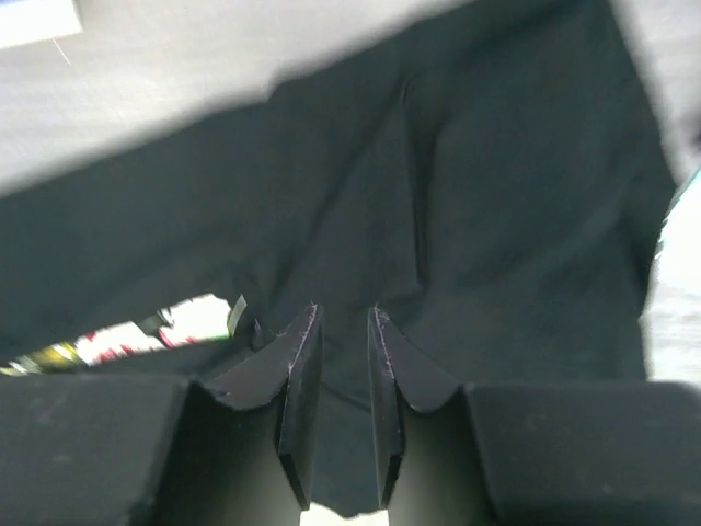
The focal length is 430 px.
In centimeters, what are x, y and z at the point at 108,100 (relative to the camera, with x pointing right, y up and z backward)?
(-15.1, 10.1, -26.4)

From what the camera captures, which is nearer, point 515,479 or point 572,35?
point 515,479

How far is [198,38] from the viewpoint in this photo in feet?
0.792

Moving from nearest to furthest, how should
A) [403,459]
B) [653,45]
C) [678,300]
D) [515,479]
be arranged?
[515,479], [403,459], [653,45], [678,300]

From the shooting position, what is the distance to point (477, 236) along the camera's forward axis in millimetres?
223

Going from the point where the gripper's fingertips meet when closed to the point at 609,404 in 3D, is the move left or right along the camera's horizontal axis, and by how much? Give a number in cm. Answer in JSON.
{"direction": "right", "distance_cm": 2.3}

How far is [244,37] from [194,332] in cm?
18.4

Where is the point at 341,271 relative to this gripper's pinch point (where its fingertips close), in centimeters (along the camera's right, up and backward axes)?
(-0.3, 1.3, -9.5)

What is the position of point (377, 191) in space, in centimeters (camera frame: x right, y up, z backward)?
(1.3, 3.8, -22.8)

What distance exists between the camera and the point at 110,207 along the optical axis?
275 millimetres

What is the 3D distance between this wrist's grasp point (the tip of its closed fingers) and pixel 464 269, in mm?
103

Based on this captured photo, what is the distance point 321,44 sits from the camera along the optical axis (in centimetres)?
22.8

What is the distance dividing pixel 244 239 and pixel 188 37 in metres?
0.119

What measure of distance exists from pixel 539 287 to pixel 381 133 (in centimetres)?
11.9

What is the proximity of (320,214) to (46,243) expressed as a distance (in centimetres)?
20.1

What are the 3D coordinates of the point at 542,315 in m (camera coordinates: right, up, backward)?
(0.106, -0.029, -0.237)

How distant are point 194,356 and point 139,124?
0.152m

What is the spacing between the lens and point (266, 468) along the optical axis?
5.6cm

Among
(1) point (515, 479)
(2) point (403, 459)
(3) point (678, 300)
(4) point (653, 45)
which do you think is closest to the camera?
(1) point (515, 479)

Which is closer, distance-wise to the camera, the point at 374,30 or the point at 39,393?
the point at 39,393

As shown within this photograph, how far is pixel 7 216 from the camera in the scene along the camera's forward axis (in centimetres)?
29.7

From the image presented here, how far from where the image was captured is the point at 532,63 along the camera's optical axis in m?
0.203

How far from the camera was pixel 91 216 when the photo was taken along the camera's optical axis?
28.0cm

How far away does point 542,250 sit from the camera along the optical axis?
22.4 centimetres

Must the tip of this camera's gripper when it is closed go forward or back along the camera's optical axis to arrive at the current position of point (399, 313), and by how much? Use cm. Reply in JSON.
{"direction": "forward", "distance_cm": 9.7}

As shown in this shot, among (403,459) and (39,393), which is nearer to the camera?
(39,393)

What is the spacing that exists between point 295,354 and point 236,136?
18.2cm
